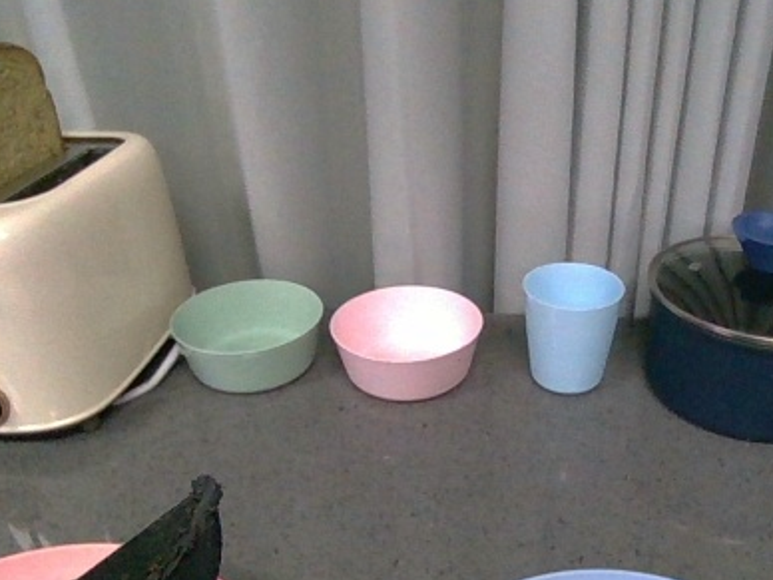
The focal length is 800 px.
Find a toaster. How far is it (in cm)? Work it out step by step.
Position in the image: (32, 297)
Opposite edges: (8, 195), (87, 420)
Size in the image = √((87 − 8)² + (420 − 195)²) = 238 px
Real size ≈ 15.6 cm
Depth = focal length × real size ÷ size in the image = 800 × 15.6 ÷ 238 = 52.4 cm
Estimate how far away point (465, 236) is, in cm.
69.1
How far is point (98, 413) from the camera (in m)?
0.553
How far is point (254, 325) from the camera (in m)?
0.663
